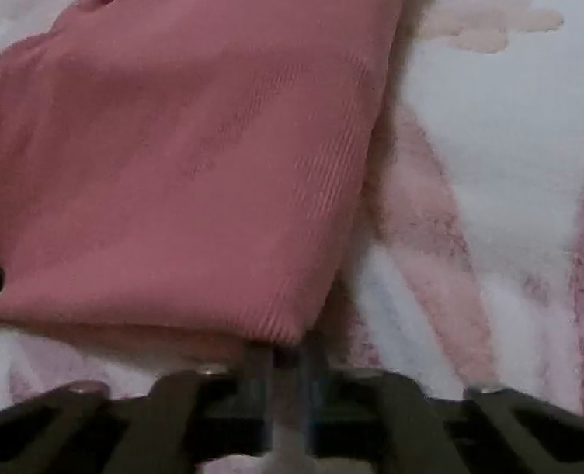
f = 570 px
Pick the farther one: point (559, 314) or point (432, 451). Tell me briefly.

Point (559, 314) is further.

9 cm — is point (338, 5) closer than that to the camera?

No.

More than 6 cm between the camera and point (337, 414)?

Yes.

